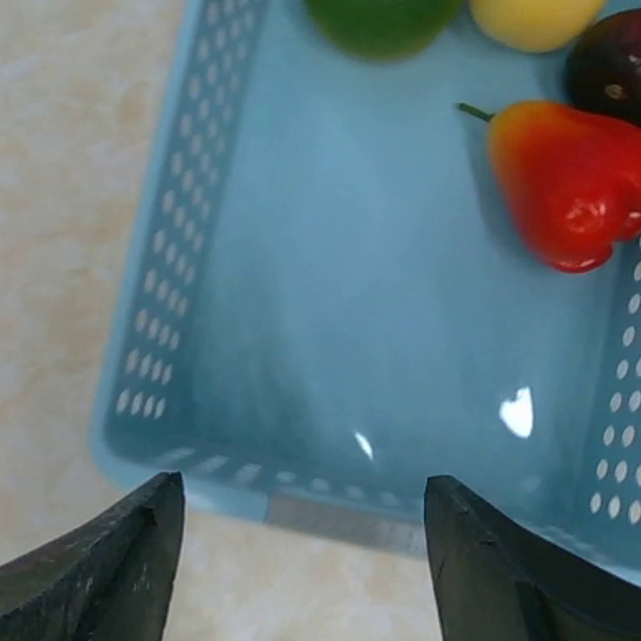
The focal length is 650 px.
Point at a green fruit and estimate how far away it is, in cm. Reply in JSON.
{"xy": [366, 27], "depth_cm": 27.4}
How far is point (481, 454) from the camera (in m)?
0.299
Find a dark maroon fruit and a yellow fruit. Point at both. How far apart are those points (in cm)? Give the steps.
Dark maroon fruit: pixel (628, 68), depth ≈ 26.5 cm
Yellow fruit: pixel (529, 35), depth ≈ 27.8 cm
Offset in the image plane ≈ 4.2 cm
Depth offset = 27.8 - 26.5 = 1.3 cm
Distance = √(offset in the image plane² + depth offset²) = √(4.2² + 1.3²) = 4.4 cm
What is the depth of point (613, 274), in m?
0.303
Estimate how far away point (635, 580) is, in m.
0.218
